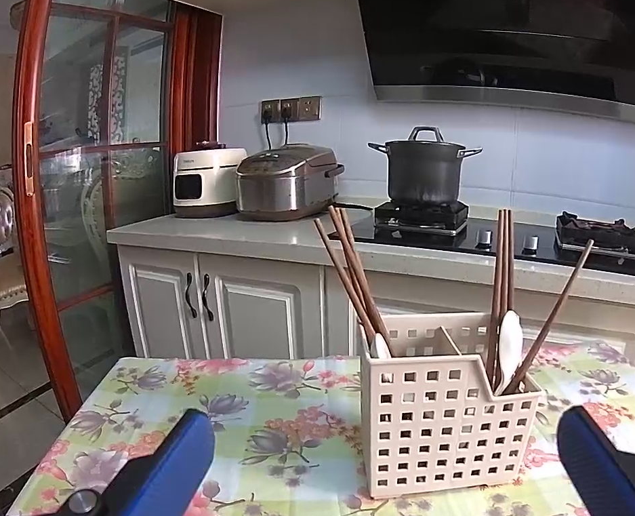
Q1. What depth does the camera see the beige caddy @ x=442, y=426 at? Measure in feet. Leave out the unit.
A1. 1.0

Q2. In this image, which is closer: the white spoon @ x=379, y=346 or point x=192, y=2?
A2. white spoon @ x=379, y=346

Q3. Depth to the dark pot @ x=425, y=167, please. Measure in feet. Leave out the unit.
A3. 3.2

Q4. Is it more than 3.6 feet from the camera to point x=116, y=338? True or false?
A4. True

